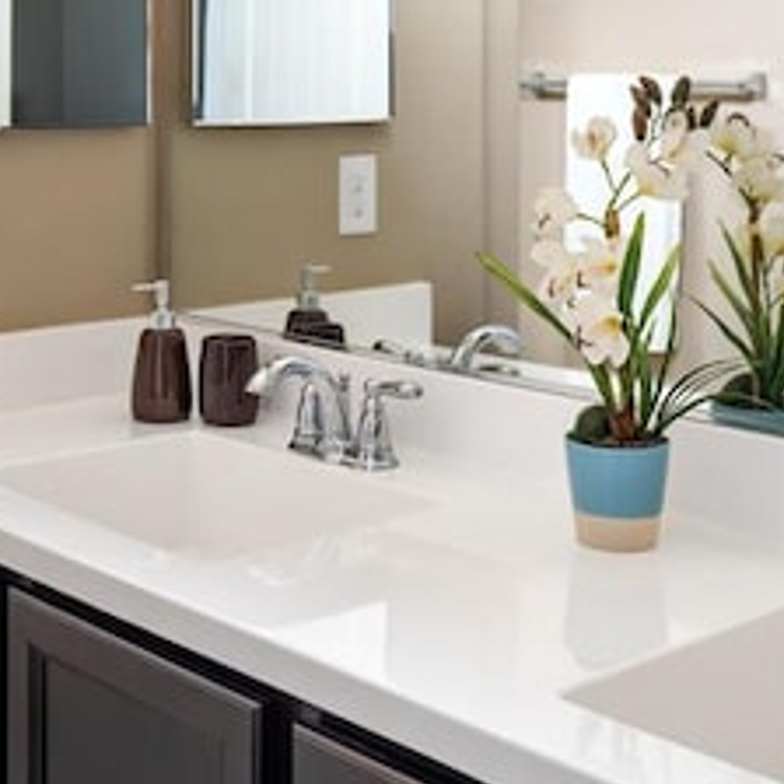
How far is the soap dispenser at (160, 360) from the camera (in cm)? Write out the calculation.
Edges: (162, 278), (160, 425)
Real span ≈ 17.8 cm
Apparent span = √((162 - 160)² + (425 - 278)²) = 147 px
Focal length ≈ 1660 px
Distance = focal length · real span / apparent span = 1660 · 17.8 / 147 = 201.0 cm
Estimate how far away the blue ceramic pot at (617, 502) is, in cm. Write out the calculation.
Edges: (617, 446), (617, 552)
Real span ≈ 9.5 cm
Apparent span = 552 - 446 = 106 px
Distance = focal length · real span / apparent span = 1660 · 9.5 / 106 = 148.8 cm
